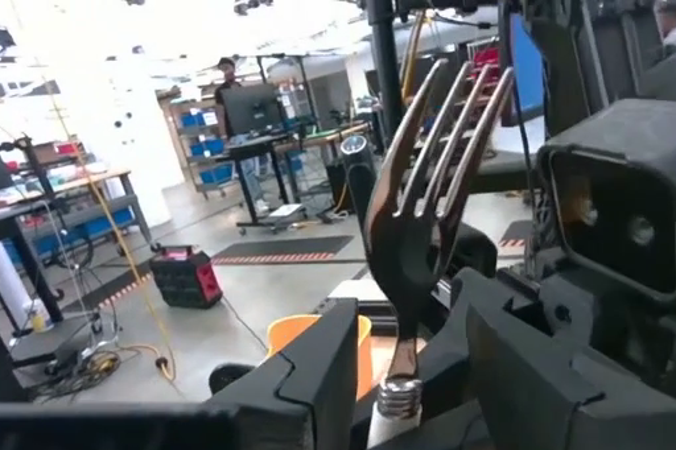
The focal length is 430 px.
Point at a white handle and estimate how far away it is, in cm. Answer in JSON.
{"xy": [387, 428], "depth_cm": 11.2}
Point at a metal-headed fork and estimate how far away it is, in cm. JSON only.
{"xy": [404, 225], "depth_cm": 10.7}
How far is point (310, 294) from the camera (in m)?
2.914
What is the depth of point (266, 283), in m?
3.251
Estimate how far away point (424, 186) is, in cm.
11.1
